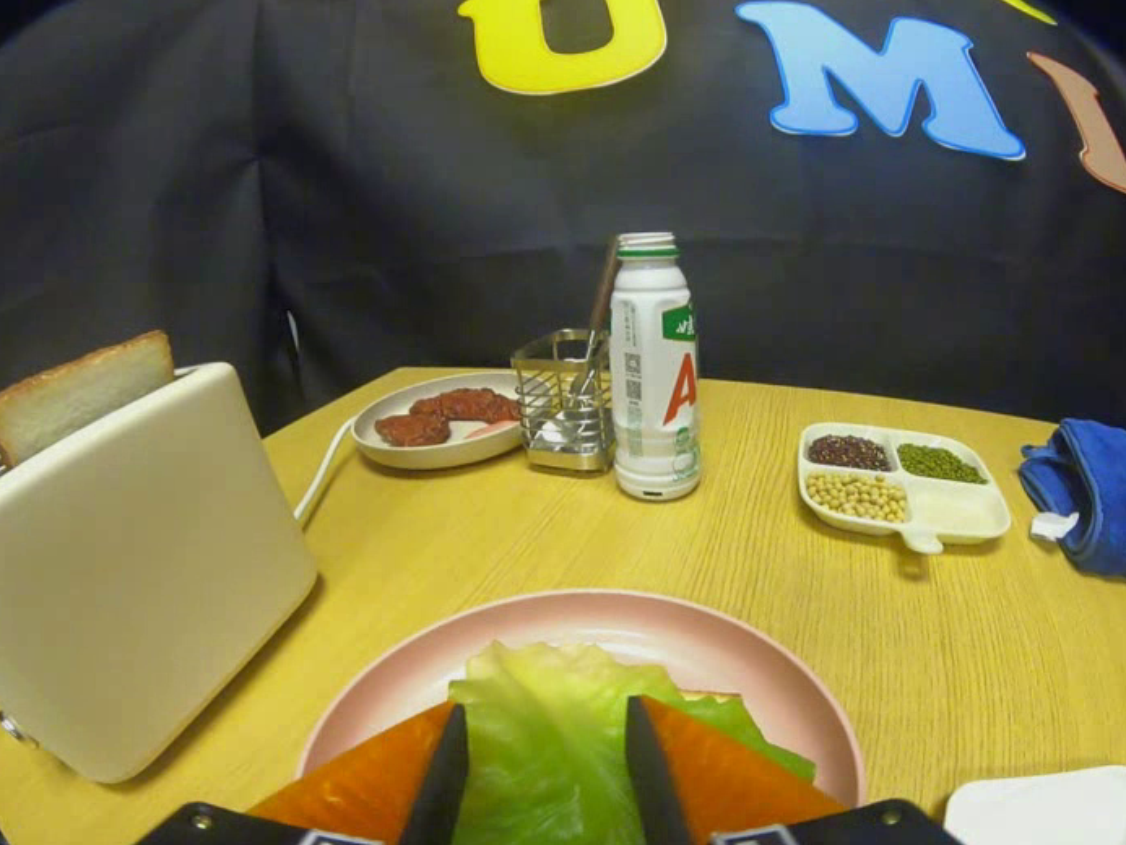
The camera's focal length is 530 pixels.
Prompt: Would you say the white bottle is wider than 0.03 m? Yes or no?
Response: yes

Prompt: Which is further into the scene, the pink plate or the white tray at pixel (961, 512)?
Response: the white tray

Prompt: How far would I have to move to get from the cream toaster at pixel (101, 569) to the white bottle at pixel (657, 467) in a straight line?
Response: approximately 0.326 m

